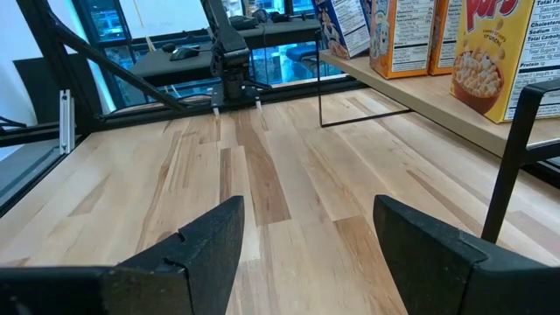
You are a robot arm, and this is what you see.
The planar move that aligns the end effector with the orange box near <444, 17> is 13.6 cm right and 8.5 cm up.
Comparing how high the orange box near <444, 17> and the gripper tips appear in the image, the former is higher.
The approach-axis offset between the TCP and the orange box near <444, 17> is 19.4 cm.
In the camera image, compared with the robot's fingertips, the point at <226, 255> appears lower.
